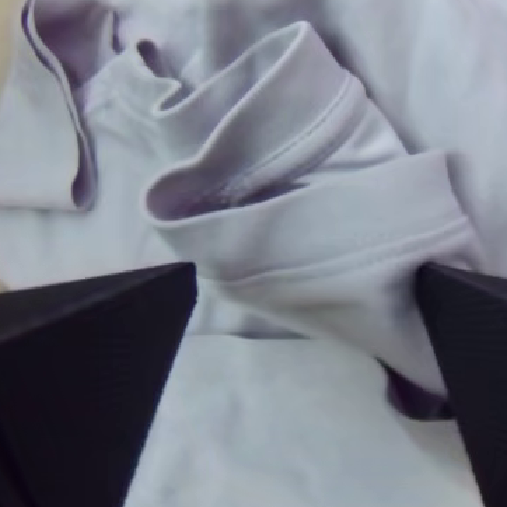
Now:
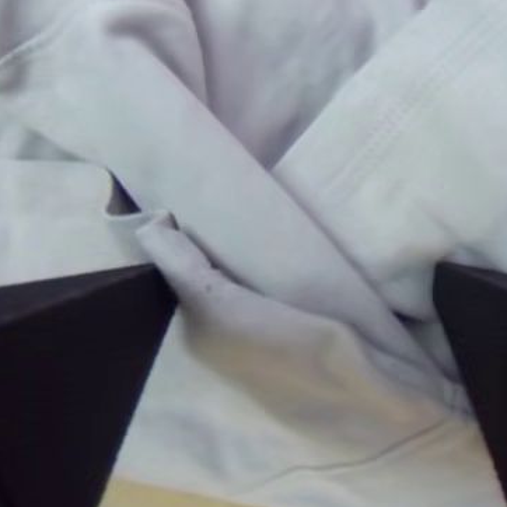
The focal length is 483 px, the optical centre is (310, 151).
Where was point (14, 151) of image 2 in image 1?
[235, 327]
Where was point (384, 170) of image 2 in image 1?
out of view
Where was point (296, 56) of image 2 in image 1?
out of view
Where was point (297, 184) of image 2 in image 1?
out of view
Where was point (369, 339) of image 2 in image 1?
out of view
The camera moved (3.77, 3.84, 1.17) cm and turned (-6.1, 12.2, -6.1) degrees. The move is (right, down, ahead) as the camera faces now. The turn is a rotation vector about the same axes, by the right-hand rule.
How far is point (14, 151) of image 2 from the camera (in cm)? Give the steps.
Same point in image 1: (235, 327)
Lens distortion: too large to triangulate
Depth by eye ≈ 14.7 cm
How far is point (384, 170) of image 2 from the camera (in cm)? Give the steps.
Same point in image 1: out of view, so can't triangulate
Depth by eye ≈ 10.7 cm
